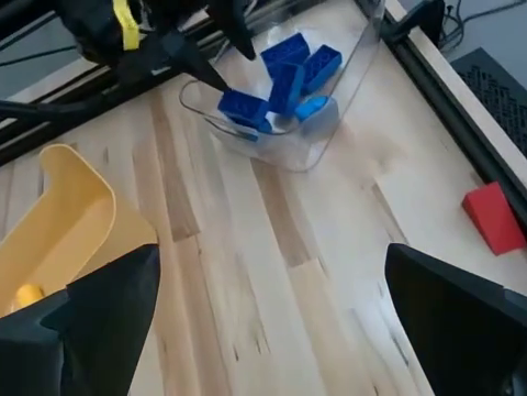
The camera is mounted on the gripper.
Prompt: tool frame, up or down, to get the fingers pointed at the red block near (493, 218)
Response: down

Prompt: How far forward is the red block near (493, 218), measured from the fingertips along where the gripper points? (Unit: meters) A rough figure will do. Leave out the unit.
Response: 0.21

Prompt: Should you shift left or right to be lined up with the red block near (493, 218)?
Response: right

